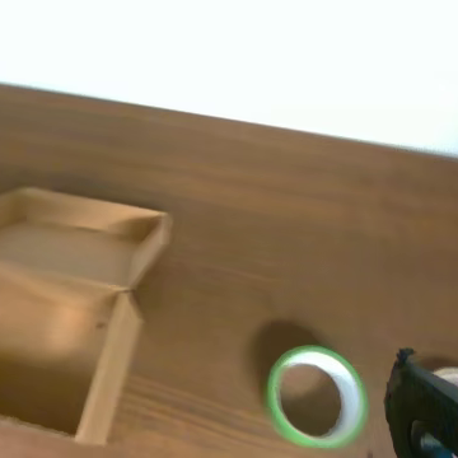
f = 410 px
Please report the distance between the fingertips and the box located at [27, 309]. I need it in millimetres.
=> about 443 mm
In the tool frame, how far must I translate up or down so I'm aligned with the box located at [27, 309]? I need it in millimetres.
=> down by 222 mm
